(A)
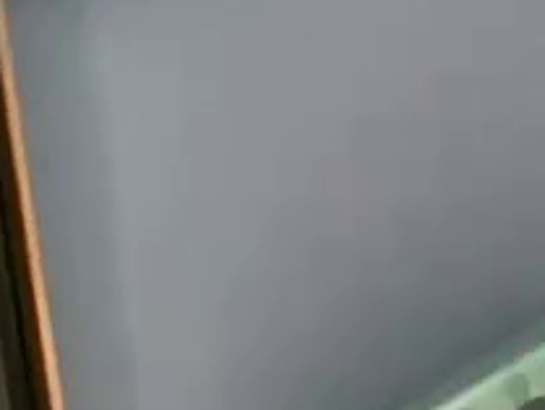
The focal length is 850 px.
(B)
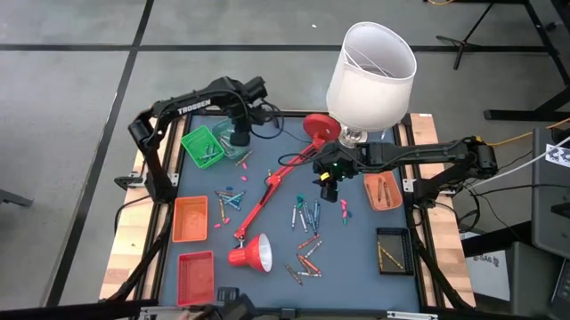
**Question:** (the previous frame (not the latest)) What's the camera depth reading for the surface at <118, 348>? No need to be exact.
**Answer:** 252 millimeters

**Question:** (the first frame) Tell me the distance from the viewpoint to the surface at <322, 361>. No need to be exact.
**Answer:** 236 millimeters

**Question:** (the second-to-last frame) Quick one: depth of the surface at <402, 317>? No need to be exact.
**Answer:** 228 millimeters

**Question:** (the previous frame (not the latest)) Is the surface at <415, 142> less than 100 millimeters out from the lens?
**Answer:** No

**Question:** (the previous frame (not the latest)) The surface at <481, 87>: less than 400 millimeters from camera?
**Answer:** Yes

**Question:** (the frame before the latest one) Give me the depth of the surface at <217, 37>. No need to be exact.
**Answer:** 232 millimeters

